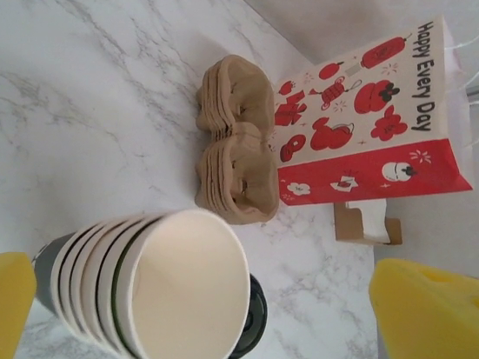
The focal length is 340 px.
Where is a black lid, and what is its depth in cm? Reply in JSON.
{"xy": [256, 321], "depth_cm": 34.0}
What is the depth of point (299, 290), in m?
0.574
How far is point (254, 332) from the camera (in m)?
0.338
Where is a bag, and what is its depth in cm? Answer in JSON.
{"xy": [373, 125], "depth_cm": 42.5}
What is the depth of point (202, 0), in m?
0.537
